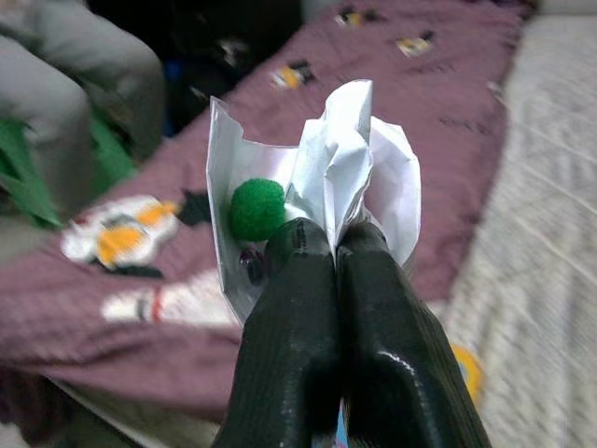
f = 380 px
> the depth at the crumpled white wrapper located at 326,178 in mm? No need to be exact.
93
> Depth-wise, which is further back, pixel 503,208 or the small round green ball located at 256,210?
pixel 503,208
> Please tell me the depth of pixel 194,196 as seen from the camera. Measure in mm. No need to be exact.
659
